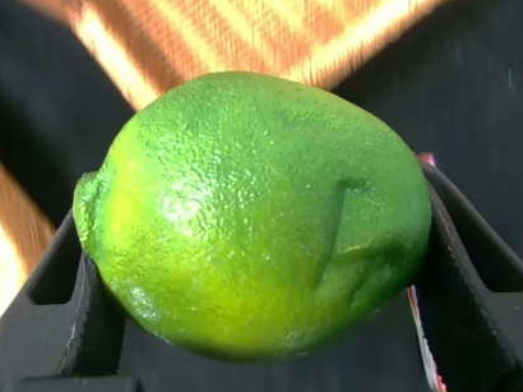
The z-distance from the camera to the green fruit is 2.7 in.
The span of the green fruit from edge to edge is 2.5 in.
